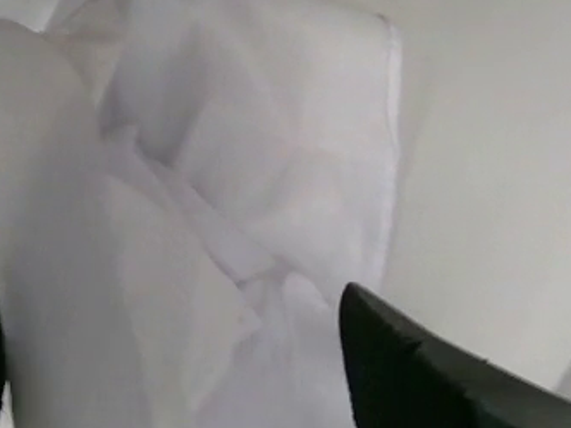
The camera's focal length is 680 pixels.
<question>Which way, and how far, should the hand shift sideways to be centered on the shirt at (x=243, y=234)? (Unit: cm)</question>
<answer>right by 3.4 centimeters</answer>
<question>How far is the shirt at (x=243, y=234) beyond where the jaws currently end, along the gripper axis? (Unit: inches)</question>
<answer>6.0 inches</answer>
